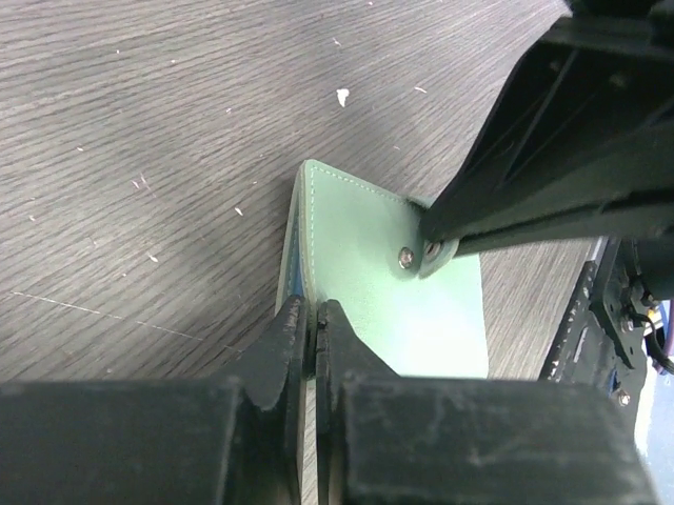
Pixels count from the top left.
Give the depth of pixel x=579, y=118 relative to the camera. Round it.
0.14 metres
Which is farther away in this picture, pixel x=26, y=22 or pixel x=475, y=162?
pixel x=475, y=162
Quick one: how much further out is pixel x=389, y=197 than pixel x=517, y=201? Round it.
0.03 metres
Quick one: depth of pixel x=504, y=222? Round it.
0.15 metres
